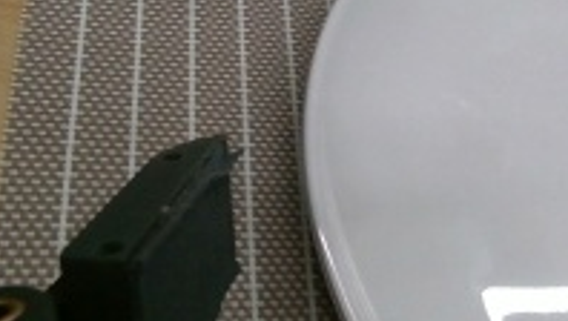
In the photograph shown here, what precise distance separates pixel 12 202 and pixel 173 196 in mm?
70

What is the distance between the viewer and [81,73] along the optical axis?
0.15 meters

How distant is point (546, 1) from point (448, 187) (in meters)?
0.08

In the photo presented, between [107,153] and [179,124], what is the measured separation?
1.7 centimetres

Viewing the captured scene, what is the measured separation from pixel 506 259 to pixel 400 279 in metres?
0.03

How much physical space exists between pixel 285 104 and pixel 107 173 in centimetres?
4.5

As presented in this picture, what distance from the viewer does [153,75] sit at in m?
0.15

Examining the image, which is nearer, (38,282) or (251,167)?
(38,282)

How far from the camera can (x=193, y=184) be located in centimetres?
8.1

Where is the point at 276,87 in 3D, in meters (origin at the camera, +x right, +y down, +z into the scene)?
(-0.001, -0.019, 0.161)

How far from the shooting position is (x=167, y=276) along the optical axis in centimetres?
7.3

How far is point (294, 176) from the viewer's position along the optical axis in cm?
15.1

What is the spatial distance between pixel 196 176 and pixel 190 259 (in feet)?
0.04

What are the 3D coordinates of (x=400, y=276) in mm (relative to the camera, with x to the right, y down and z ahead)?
(27, 27, 141)

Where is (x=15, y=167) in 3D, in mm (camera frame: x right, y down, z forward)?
(-54, 1, 138)

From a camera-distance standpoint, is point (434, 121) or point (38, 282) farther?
point (434, 121)

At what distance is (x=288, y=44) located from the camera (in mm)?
167

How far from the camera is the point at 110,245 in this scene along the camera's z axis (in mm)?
69

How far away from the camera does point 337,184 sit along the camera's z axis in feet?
0.47

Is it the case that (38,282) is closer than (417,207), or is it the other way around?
(38,282)

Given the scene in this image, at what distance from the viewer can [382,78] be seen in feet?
0.52
